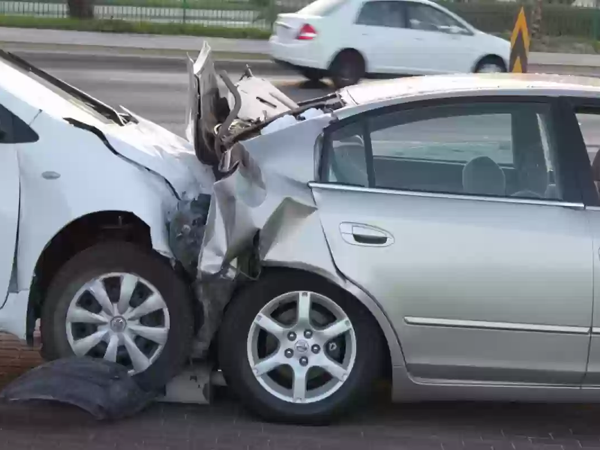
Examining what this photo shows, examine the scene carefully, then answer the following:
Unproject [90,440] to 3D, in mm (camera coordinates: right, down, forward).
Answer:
(-890, 915, 4249)

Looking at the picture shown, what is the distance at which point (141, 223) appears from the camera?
4614 mm

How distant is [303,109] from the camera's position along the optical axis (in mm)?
5020

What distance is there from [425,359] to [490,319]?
330 mm

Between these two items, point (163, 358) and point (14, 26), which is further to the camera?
point (14, 26)

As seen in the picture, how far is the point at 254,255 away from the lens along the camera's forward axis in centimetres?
435

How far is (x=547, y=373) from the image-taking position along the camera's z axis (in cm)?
437

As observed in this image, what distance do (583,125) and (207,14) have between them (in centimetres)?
2633

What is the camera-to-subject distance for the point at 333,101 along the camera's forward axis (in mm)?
5018

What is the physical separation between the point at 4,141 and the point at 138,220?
70cm

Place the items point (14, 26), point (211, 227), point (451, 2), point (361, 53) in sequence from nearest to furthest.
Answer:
point (211, 227), point (361, 53), point (14, 26), point (451, 2)

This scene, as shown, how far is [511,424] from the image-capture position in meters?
4.70

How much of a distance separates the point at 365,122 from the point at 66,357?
1.73 meters

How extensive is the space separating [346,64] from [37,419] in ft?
50.0

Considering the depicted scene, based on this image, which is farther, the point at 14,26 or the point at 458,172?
the point at 14,26

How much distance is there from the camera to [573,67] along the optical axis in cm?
2461

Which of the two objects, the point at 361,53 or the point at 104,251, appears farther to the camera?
the point at 361,53

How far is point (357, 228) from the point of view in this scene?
4.33 m

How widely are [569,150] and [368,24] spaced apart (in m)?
15.1

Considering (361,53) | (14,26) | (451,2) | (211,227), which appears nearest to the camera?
(211,227)

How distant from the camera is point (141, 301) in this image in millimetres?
4532

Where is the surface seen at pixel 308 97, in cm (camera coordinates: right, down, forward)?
(15, -219, 1727)

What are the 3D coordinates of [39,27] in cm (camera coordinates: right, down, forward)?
(-695, -526, 2670)
